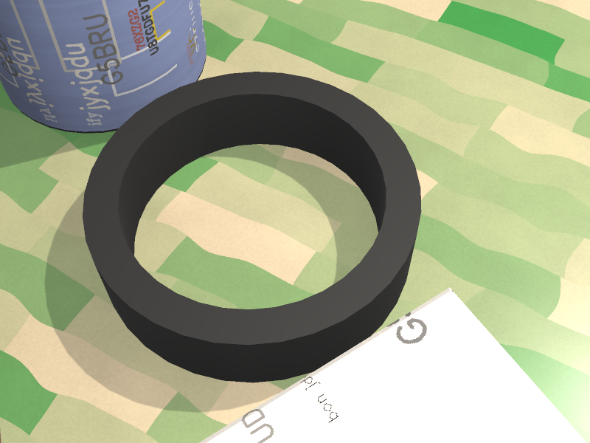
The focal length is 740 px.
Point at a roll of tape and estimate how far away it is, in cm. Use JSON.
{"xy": [231, 124], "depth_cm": 24.1}
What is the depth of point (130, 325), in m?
0.21
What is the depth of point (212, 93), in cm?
23.1
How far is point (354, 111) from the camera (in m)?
0.23
